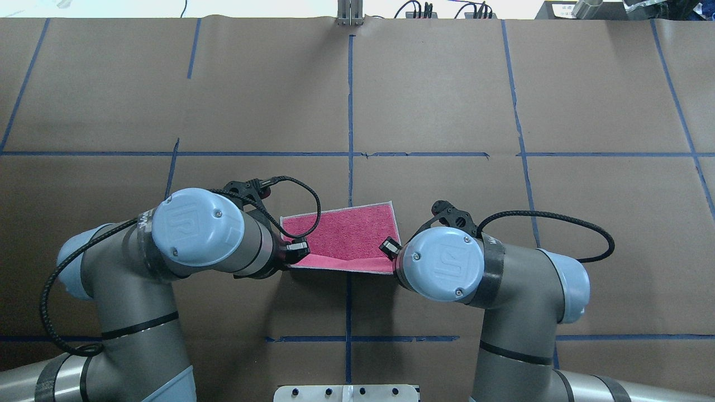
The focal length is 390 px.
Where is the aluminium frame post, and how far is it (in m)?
(349, 12), 0.990 m
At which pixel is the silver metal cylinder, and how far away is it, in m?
(584, 9), 1.078 m
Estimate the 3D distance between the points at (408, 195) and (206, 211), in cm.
55.0
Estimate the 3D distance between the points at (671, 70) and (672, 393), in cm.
89.1
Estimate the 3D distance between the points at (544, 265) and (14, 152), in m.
1.105
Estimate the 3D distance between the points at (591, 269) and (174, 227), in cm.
79.5
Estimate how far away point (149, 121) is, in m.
0.928
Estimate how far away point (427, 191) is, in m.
0.863
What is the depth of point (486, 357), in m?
0.416
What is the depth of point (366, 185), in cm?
86.7
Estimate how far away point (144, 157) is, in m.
0.892
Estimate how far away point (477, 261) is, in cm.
38.9
